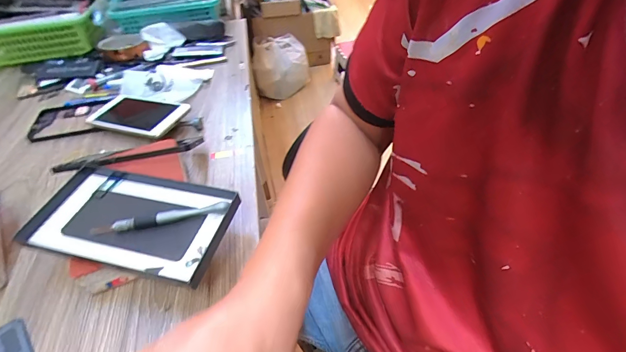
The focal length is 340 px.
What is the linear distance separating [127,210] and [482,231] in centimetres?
33.1

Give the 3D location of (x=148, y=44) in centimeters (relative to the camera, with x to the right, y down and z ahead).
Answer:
(-32.3, -25.8, 66.9)

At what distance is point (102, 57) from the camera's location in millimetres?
663

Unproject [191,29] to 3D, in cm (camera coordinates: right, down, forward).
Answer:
(-24.9, -29.9, 69.8)

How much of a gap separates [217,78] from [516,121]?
0.526 m

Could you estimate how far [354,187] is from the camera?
342 millimetres

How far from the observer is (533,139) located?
0.204 meters

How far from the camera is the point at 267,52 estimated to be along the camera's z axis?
184.4 cm

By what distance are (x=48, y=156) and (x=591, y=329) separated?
24.71 inches

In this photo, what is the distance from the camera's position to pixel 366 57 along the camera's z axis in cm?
33.1

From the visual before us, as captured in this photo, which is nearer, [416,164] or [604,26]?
[604,26]

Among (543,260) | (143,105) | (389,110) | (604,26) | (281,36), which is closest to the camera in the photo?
(604,26)

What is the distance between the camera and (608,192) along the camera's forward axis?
0.180 meters

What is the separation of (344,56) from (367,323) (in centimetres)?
177.5

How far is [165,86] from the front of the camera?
0.574m

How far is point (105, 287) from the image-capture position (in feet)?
1.097

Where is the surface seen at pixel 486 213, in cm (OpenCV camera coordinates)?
(12.4, 2.7, 24.4)

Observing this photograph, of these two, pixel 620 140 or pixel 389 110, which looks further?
pixel 389 110

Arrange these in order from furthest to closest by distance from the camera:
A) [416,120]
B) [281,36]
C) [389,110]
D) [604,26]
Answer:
1. [281,36]
2. [389,110]
3. [416,120]
4. [604,26]

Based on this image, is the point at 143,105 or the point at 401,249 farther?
the point at 143,105

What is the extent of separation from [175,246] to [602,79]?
0.335m

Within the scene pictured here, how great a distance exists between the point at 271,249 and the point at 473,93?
17.7cm

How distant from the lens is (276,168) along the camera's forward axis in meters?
1.817
